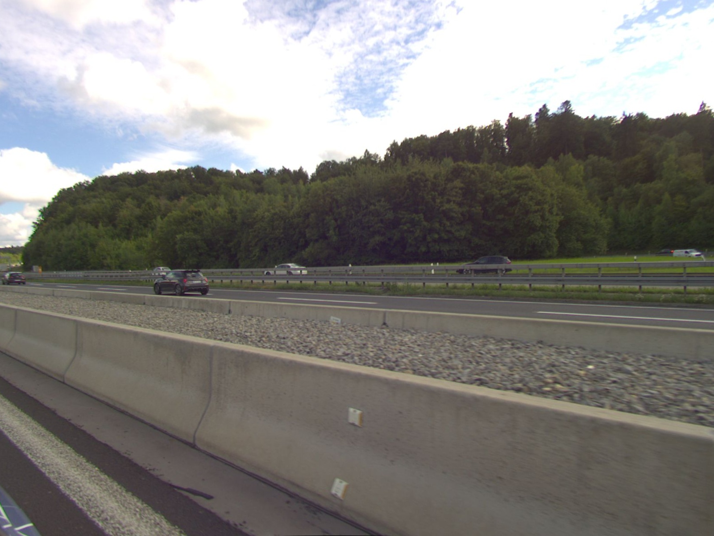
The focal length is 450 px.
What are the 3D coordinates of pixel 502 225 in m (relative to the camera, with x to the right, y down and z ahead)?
(20.62, -5.87, 63.94)

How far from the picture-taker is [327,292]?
2603cm

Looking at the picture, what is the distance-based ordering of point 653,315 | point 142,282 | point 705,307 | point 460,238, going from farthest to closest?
1. point 460,238
2. point 142,282
3. point 705,307
4. point 653,315

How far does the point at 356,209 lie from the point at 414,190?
914cm

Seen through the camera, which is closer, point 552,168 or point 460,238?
point 460,238

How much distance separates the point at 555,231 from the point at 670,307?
52859 millimetres

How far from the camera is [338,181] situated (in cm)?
7085

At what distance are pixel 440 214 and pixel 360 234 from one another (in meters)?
11.6

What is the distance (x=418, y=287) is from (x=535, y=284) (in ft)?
20.8

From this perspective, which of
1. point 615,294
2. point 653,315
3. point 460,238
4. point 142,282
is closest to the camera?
point 653,315

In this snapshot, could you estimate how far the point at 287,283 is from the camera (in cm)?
2992

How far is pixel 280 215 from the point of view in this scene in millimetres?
73810

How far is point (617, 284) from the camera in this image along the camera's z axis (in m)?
17.1

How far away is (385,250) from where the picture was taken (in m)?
67.1

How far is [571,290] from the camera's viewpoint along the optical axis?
18983 millimetres

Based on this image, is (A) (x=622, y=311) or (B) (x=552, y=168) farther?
(B) (x=552, y=168)

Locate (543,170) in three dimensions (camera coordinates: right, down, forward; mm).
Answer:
(29669, -15013, 71891)

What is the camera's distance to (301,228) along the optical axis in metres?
71.7

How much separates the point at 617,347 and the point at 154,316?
282 inches

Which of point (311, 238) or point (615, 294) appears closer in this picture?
point (615, 294)

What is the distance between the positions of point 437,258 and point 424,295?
43478 millimetres

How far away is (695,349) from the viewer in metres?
3.75

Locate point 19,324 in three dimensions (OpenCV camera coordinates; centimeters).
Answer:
(-636, 103, 817)
